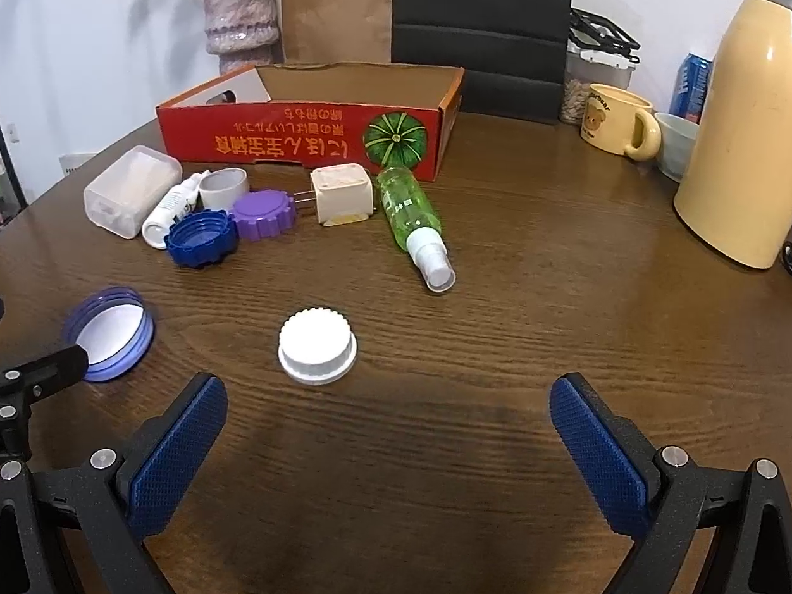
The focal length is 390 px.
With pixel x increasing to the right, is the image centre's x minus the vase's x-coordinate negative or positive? positive
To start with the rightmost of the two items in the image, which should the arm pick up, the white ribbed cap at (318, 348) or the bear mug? the bear mug
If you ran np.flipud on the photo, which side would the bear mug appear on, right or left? right
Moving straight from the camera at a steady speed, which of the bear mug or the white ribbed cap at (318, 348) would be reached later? the bear mug
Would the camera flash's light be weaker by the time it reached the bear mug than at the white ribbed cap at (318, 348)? yes
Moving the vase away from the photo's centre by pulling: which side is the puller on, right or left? left
